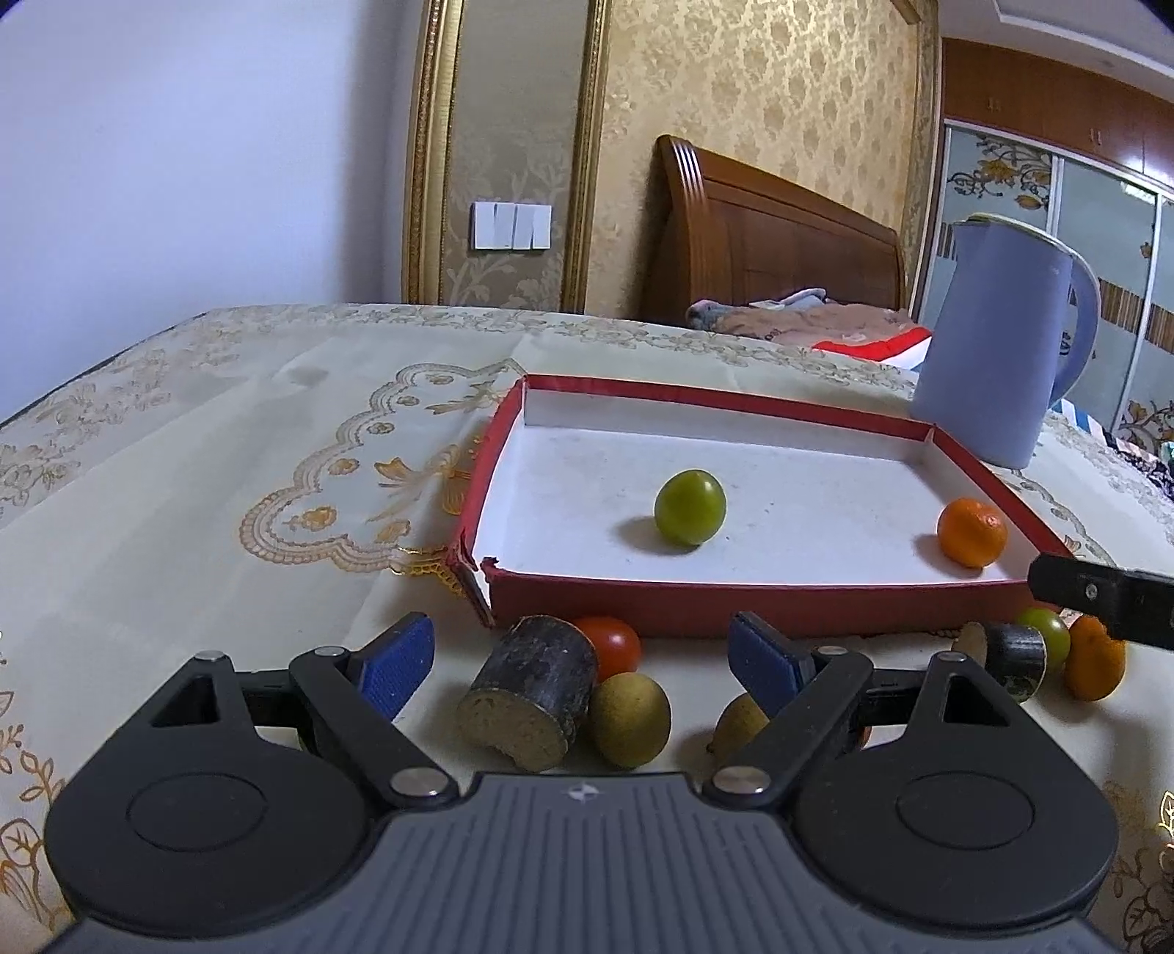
Width-wise, the green fruit at <690, 508> comes in at 4 cm.
Taking depth into account, the red tomato at <611, 644> and the green fruit at <690, 508> are 9 cm apart.
Straight-line distance, the orange at <971, 533> to the brown-green fruit at <632, 720>: 23 cm.
